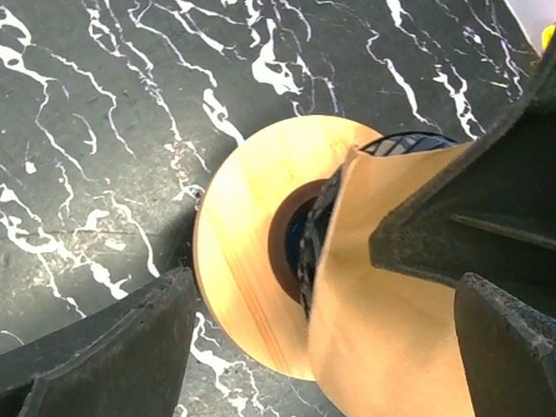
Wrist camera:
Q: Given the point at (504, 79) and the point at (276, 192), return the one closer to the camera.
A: The point at (276, 192)
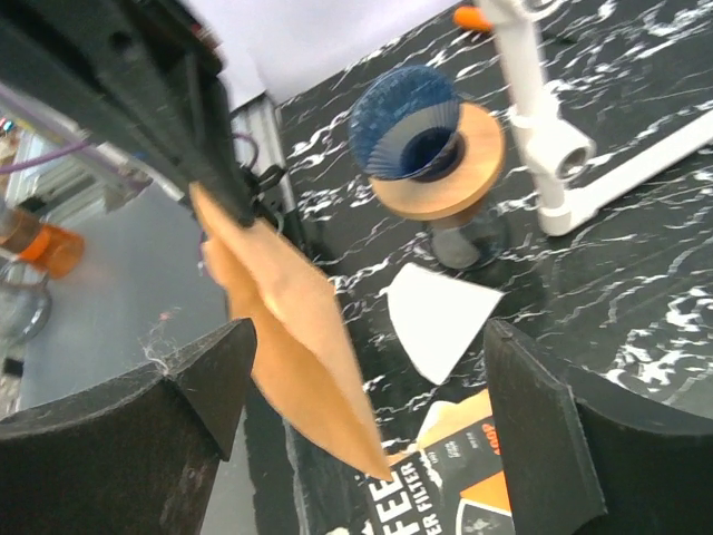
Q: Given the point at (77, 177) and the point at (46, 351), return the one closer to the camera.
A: The point at (46, 351)
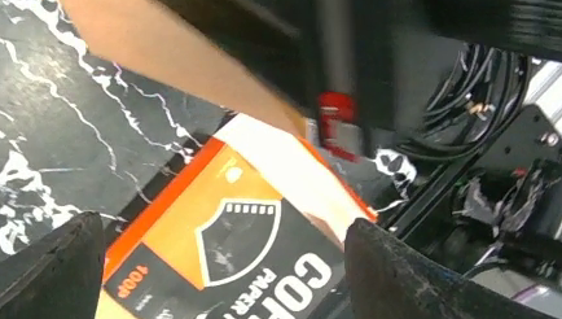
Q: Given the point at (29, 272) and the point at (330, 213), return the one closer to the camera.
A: The point at (29, 272)
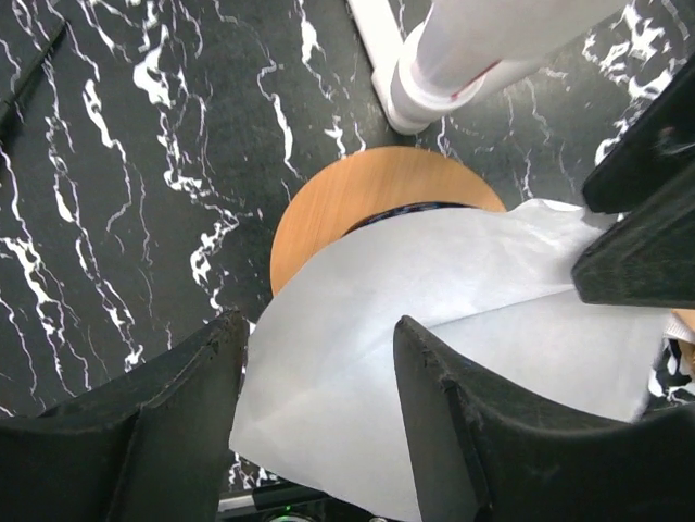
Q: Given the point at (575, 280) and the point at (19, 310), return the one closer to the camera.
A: The point at (575, 280)
